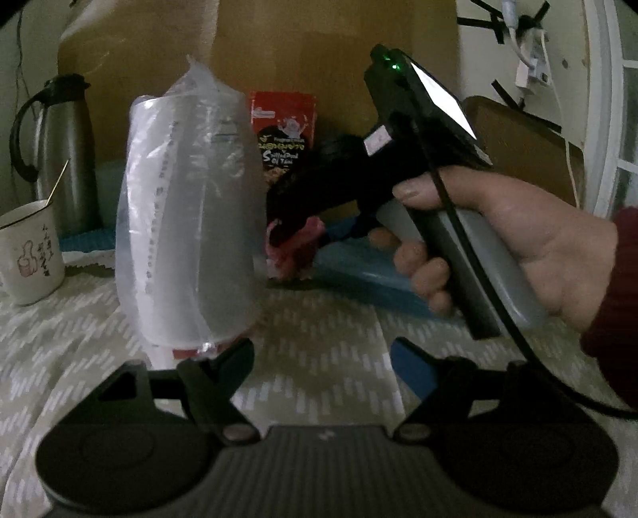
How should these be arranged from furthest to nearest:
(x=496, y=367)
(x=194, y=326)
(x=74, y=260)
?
(x=74, y=260) → (x=496, y=367) → (x=194, y=326)

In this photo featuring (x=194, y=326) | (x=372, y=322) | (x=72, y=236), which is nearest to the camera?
(x=194, y=326)

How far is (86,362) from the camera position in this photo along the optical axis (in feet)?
0.463

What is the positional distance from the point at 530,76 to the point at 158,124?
0.580 m

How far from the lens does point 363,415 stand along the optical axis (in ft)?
0.473

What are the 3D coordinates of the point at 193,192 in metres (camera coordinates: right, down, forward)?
(-0.058, -0.035, 0.117)

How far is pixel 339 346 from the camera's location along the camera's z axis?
0.193 metres

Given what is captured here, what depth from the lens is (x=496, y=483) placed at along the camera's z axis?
3.8cm

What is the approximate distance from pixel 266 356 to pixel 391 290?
105 mm

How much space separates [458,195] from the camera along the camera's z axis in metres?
0.139

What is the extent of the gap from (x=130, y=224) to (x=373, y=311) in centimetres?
18.0

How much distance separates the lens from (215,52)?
1.123 feet

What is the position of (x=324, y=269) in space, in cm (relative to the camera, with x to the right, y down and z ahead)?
(-0.2, -0.2, 25.1)

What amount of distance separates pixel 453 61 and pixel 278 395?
537 mm

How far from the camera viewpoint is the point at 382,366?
0.179m

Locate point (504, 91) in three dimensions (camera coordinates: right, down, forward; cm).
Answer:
(33.3, -34.1, 40.7)

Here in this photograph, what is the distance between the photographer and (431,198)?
0.143m

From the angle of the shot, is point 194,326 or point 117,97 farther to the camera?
point 117,97

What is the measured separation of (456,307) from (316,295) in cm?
12.1

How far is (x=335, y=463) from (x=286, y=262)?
217 mm

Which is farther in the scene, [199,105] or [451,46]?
[451,46]

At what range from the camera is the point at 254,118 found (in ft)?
1.039
